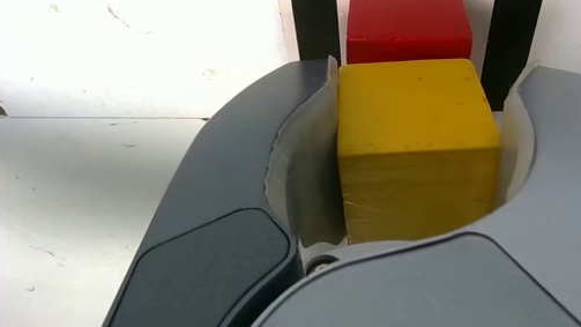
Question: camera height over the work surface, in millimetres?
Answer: 160

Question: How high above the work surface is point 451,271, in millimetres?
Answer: 130

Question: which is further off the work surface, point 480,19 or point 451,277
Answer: point 451,277

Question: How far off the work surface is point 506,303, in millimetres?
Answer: 135

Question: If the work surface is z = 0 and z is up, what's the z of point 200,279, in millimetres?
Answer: 130

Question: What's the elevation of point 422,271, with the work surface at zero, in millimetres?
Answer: 130

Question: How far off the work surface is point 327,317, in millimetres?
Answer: 137

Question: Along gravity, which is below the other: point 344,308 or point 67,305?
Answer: point 67,305

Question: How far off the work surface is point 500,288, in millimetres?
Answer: 133

